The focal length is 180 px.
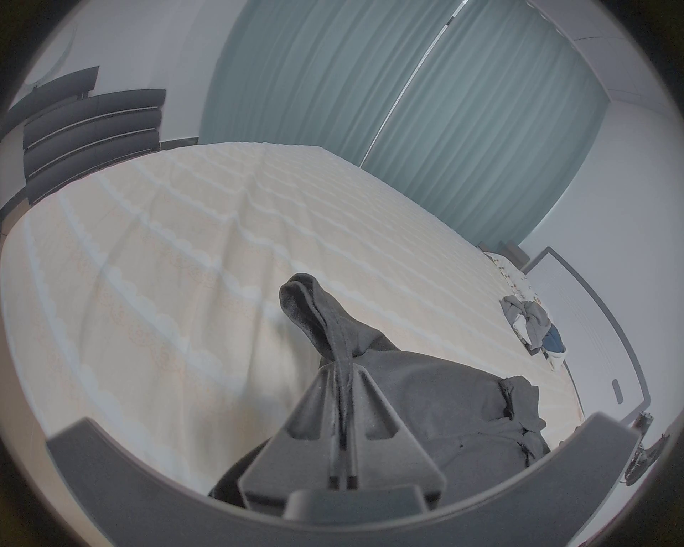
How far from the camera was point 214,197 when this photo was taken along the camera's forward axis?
24.0cm

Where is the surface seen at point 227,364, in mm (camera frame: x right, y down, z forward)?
(-83, 67, 115)

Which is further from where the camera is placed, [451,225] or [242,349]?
[451,225]

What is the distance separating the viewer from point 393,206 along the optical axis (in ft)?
2.37

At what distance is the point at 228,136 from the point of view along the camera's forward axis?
128.6cm

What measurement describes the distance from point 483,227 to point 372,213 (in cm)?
151.5

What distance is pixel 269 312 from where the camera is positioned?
0.17 m

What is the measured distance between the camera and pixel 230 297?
0.508ft

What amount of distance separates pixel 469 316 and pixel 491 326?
11.1 cm

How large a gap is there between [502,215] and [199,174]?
2.02 metres

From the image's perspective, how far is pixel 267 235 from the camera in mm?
237

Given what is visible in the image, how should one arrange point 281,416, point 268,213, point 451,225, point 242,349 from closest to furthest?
point 281,416 → point 242,349 → point 268,213 → point 451,225

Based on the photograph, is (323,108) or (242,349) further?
(323,108)

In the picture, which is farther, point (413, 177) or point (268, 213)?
point (413, 177)

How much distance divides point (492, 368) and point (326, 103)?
1692 mm

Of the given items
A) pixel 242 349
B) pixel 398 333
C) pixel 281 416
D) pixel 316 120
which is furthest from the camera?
pixel 316 120

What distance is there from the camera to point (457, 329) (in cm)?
30.1

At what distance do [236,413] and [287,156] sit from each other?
711 millimetres

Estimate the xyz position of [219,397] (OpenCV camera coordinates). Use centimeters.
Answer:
(-8.2, 8.4, 9.7)

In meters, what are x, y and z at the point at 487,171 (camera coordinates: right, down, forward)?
(1.170, -0.815, 1.109)

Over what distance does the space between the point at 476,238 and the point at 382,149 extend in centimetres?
115.4

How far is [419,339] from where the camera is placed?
238mm

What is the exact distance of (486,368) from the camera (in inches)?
10.29
